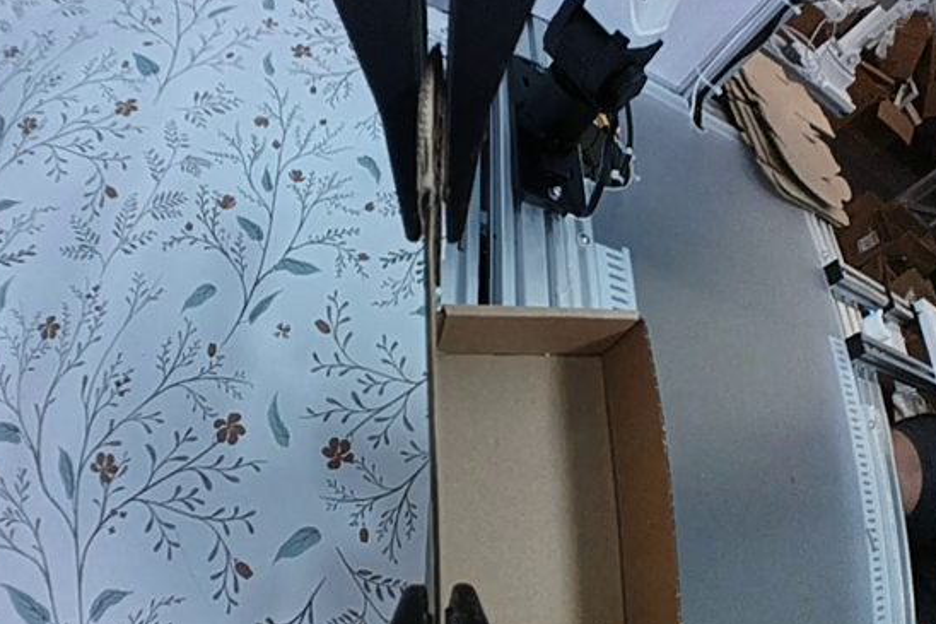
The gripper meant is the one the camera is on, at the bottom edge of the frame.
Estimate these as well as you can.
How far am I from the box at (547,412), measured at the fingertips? Approximately 8 in
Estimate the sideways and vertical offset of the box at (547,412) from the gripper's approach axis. Right: 2 in and down: 3 in
